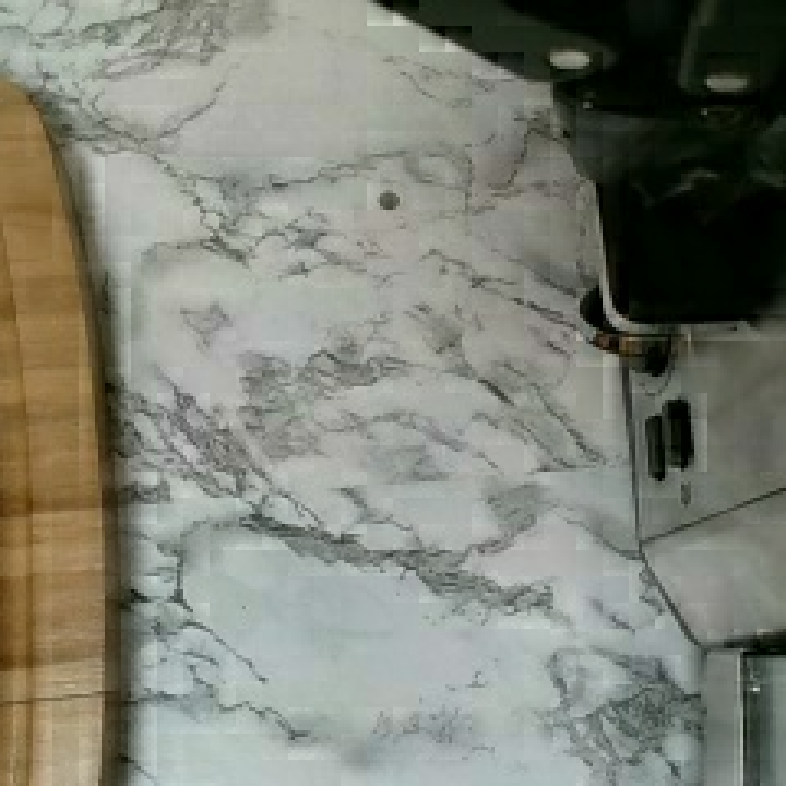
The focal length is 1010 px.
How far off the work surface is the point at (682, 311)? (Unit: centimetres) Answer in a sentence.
Its height is 10.2 centimeters.
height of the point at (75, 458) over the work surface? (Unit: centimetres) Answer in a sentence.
Its height is 1.8 centimeters.
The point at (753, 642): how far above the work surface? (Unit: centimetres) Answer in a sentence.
It's 5.9 centimeters up.
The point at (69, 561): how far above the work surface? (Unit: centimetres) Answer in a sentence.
It's 1.7 centimeters up.
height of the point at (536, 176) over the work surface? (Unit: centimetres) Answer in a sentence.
Its height is 0.0 centimeters.
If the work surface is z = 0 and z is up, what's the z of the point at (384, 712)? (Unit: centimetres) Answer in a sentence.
It's 0.0 centimeters up.
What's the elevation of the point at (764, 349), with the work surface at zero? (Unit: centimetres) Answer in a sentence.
It's 10.6 centimeters up.
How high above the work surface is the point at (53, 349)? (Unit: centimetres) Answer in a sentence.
Its height is 1.8 centimeters.
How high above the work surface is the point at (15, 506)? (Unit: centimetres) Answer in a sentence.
Its height is 1.6 centimeters.
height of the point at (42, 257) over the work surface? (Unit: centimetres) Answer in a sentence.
Its height is 1.8 centimeters.
